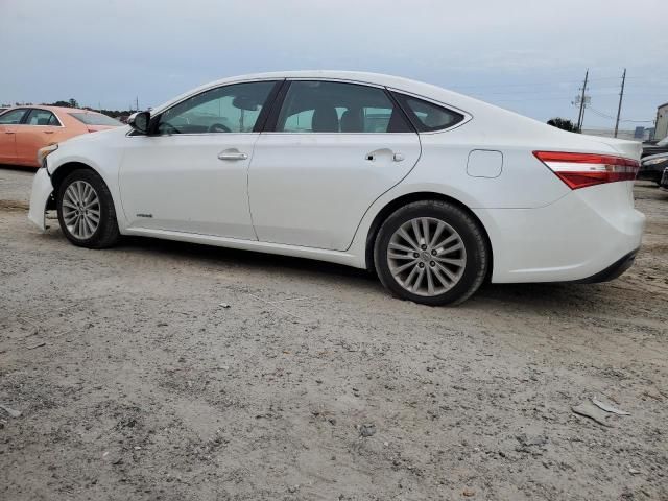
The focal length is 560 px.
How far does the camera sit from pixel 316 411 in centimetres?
255

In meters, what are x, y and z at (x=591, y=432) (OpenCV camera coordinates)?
(1.12, 0.79, 2.46)

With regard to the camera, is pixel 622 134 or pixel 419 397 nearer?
pixel 419 397

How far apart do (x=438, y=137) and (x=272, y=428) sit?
2.38m

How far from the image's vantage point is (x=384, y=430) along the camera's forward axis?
95.4 inches

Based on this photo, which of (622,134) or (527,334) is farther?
(622,134)

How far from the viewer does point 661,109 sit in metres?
51.4

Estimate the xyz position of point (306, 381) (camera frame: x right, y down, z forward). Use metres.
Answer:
(-0.14, 0.65, 2.82)

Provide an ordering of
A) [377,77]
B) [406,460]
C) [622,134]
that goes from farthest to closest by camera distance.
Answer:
[622,134]
[377,77]
[406,460]

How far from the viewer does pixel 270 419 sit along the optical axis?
97.7 inches

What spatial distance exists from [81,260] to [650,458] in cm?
441

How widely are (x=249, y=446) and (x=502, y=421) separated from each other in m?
1.12

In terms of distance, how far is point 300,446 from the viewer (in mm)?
2299

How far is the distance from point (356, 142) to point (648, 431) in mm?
2589

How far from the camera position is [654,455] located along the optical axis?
230 centimetres

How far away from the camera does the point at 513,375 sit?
299 cm

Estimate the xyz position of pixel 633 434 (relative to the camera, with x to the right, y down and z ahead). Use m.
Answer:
(1.30, 0.80, 2.46)

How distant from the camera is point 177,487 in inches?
79.8

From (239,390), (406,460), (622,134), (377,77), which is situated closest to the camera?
(406,460)

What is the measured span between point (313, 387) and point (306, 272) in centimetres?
213

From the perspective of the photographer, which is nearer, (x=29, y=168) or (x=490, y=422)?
(x=490, y=422)

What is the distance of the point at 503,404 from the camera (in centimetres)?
268

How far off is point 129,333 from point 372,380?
57.6 inches
